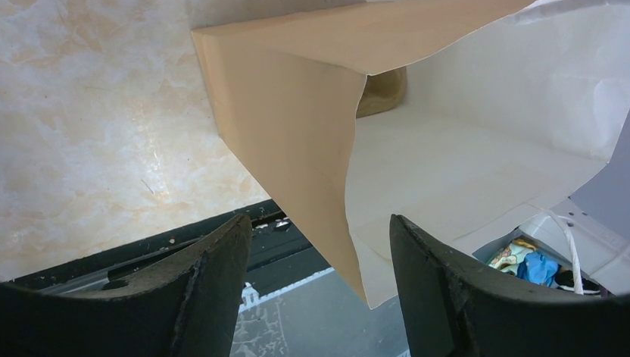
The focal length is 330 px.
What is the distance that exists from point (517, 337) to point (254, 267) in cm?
42.3

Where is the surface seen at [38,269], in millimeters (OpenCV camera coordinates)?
(-273, 90, 322)

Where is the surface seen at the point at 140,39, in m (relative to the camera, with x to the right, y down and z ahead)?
(-0.156, -0.125, 0.292)

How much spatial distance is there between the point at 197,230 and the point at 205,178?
6.8cm

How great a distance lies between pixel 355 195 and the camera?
0.241 m

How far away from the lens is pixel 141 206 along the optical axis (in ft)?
1.142

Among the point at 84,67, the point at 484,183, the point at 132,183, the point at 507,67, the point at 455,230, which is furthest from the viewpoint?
the point at 132,183

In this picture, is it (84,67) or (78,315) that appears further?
(84,67)

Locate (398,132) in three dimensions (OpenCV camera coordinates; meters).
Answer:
(0.082, -0.045, 0.321)

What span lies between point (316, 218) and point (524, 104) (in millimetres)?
208

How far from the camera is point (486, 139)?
0.926ft

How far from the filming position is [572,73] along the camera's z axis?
0.740ft

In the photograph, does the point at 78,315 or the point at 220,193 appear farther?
the point at 220,193

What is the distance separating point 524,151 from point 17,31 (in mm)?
406

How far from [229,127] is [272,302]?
30.2 centimetres

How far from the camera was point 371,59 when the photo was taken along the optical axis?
4.29 inches

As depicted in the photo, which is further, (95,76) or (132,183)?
(132,183)

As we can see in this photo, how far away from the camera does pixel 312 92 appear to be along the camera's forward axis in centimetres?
12.8

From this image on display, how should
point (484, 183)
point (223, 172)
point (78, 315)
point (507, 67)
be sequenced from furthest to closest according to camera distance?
point (223, 172) > point (507, 67) > point (484, 183) > point (78, 315)

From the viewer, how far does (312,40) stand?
0.497 feet

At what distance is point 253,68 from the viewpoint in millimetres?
183

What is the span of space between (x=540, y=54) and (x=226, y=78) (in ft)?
0.767

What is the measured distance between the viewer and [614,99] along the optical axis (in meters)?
0.212
